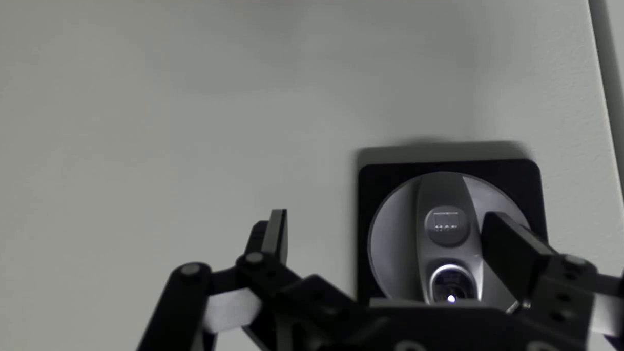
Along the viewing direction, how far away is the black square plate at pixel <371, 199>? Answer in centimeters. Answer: about 19.2 cm
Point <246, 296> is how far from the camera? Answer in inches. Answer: about 4.3 in
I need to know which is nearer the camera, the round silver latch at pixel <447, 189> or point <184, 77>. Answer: the round silver latch at pixel <447, 189>
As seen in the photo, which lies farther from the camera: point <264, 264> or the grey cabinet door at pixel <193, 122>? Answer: the grey cabinet door at pixel <193, 122>
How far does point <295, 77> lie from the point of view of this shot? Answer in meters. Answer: about 0.226 m
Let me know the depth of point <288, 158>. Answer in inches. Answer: about 8.4 in
